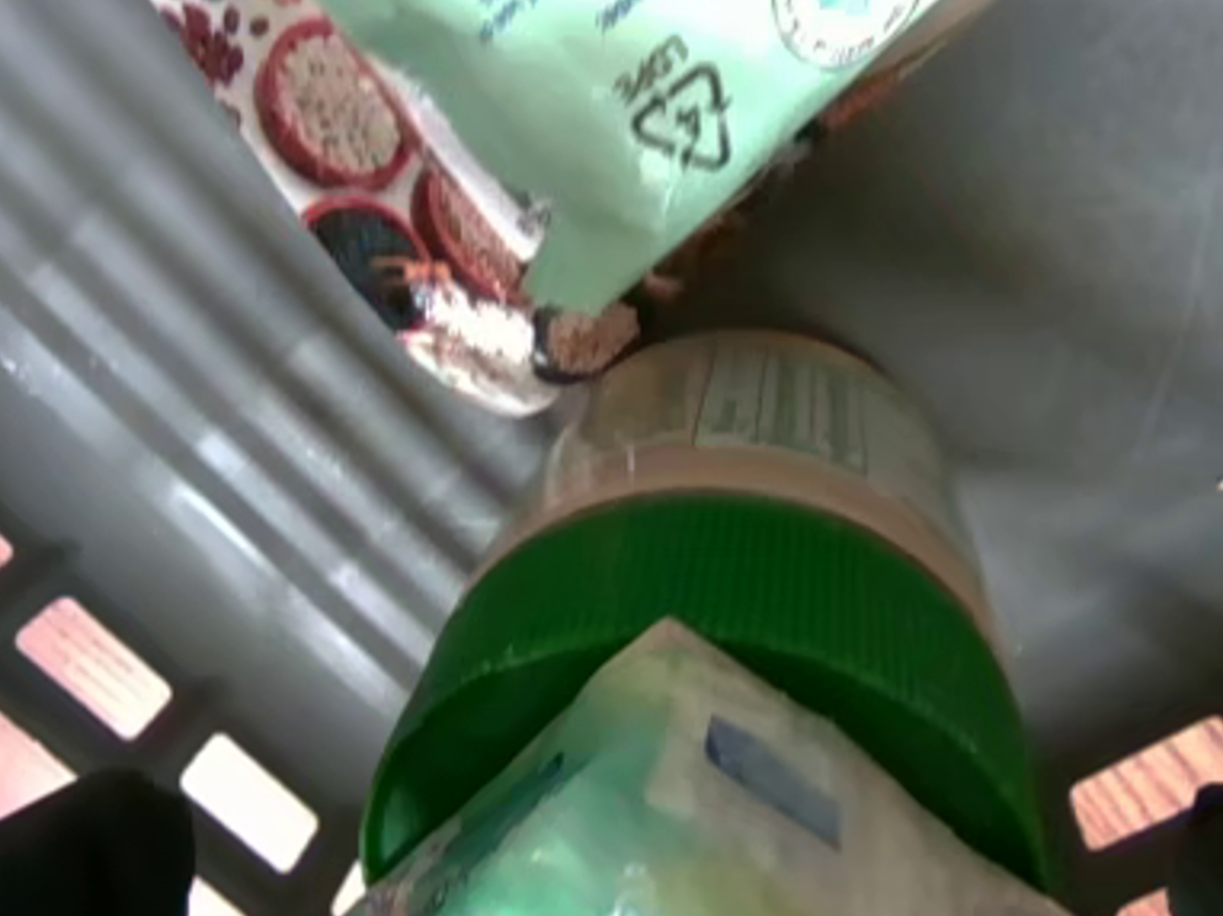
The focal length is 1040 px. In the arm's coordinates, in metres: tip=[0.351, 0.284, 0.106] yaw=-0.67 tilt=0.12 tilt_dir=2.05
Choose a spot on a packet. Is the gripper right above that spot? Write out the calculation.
Packet: pixel (689, 879)
Where the gripper would land: (721, 465)
Gap right in the image ≈ 0.005 m (as if seen from straight overhead; perspective puts the point's pixel left of the landing spot)
Gap up in the image ≈ 0.018 m (as if seen from straight overhead; perspective puts the point's pixel below the landing spot)
Image right, in the arm's axes = (cos(yaw), sin(yaw)) = (cos(-0.67), sin(-0.67)) = (0.784, -0.621)
Image up, in the arm's axes = (-sin(yaw), cos(yaw)) = (0.621, 0.784)
Move = gap right × image right + gap up × image up = 0.005 × (0.784, -0.621) + 0.018 × (0.621, 0.784) = (0.015, 0.011) m
New position = tip + move = (0.351, 0.284) + (0.015, 0.011) = (0.366, 0.295) m
Distance to move = √(0.015² + 0.011²) = 0.019 m
Lined up (within 0.02 m)? 0.019 < 0.02, so yes
